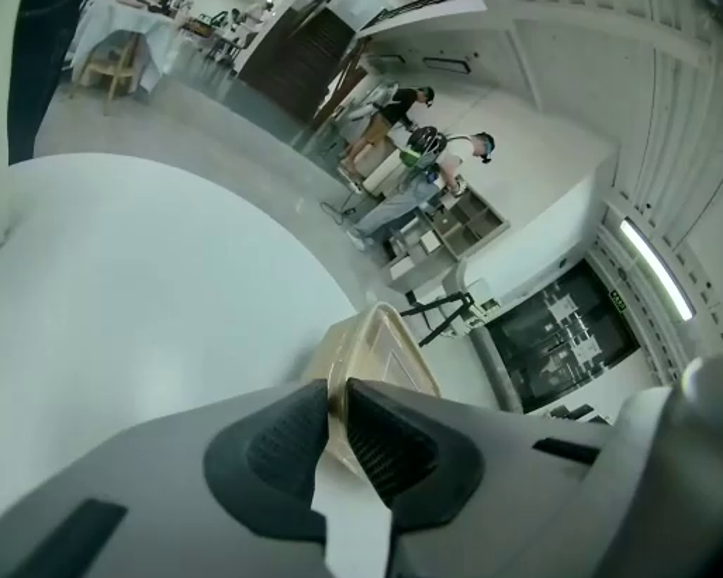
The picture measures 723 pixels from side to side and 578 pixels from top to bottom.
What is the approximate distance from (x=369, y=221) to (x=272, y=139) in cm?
122.0

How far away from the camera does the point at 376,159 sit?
3.090 meters

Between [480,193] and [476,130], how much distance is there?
1136 mm

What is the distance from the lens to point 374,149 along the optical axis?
3.005 meters

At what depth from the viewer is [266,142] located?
155.2cm

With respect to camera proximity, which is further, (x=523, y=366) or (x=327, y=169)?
(x=523, y=366)

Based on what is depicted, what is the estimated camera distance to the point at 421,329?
233.1 centimetres

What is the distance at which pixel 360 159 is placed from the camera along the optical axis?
3.131 metres

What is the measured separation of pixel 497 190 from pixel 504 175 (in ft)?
0.749

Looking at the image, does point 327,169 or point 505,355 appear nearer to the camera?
point 327,169

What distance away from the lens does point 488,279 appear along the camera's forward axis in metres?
2.482

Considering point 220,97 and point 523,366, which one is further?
point 523,366

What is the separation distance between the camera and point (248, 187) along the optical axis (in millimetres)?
1396

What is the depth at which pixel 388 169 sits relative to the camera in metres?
2.758

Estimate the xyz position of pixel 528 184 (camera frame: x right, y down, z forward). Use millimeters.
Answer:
(1811, -1076, 1871)

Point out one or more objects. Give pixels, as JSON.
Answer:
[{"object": "beige container", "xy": [376, 359]}]

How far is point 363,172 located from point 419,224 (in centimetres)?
144.8

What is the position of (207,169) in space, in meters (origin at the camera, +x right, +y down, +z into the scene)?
(-1.078, -0.853, 1.156)
